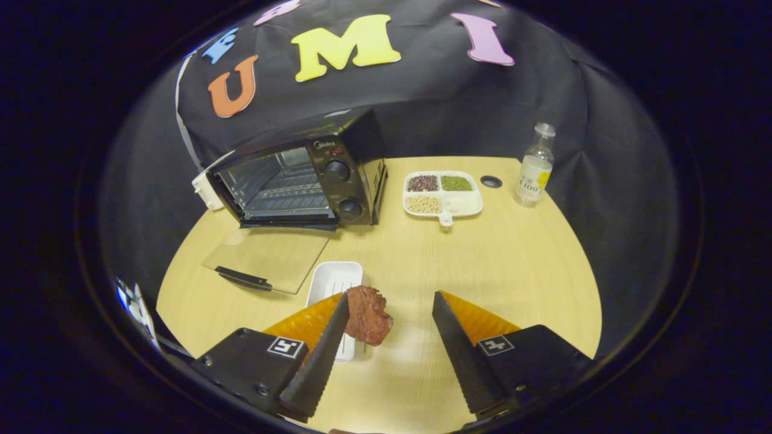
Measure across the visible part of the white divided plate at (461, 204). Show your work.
Actual size ≈ 16.2 cm
Opposite edges: (401, 198), (482, 198)
Size in pixels = 482 - 401 = 81 px
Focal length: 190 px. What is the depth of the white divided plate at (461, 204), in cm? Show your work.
Depth = focal length * actual size / size in pixels = 190 * 16.2 / 81 = 38.0 cm
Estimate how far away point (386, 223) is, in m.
0.360
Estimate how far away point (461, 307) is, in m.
0.112
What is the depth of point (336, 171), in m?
0.236
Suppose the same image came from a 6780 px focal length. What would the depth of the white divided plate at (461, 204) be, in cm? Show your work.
Depth = focal length * actual size / size in pixels = 6780 * 16.2 / 81 = 1356.0 cm
